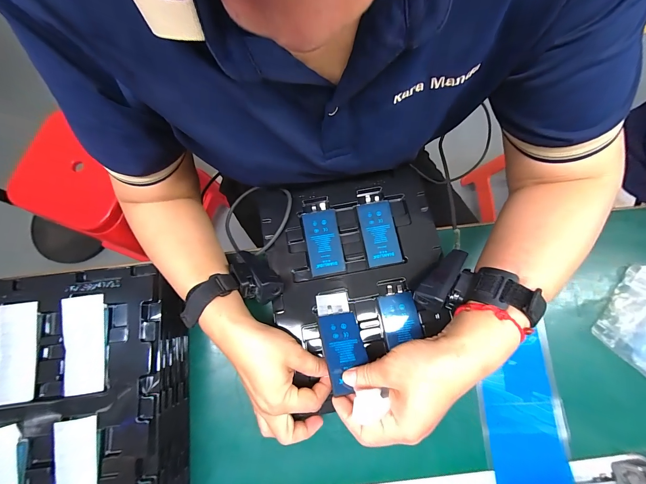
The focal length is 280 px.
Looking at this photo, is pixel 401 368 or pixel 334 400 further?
pixel 334 400

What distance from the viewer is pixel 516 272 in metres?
0.244

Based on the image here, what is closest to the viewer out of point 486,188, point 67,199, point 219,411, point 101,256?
point 219,411

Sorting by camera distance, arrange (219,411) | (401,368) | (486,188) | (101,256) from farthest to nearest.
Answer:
(101,256), (486,188), (219,411), (401,368)

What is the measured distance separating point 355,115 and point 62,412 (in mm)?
420

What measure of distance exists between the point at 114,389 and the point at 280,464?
0.663ft

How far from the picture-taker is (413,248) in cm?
36.1

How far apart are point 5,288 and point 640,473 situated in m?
0.748

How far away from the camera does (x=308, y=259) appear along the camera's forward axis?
357 mm

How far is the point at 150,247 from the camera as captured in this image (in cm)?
32.4

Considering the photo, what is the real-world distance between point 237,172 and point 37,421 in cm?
32.4

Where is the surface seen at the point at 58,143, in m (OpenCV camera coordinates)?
(-0.682, -0.253, 0.724)

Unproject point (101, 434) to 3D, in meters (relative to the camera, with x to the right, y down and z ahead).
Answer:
(-0.221, 0.192, 0.281)

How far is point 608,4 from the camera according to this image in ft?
0.560

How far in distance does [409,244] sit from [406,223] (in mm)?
28

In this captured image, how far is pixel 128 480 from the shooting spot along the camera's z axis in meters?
0.266

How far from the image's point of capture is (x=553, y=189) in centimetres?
25.7

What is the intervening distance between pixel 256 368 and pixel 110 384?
0.545 ft

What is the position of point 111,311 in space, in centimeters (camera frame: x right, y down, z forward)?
(-23.7, 7.8, 31.5)

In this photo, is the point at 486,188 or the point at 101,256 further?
the point at 101,256

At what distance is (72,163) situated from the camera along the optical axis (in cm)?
72.3

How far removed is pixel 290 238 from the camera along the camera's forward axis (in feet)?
1.188

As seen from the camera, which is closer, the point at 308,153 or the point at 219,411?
the point at 308,153
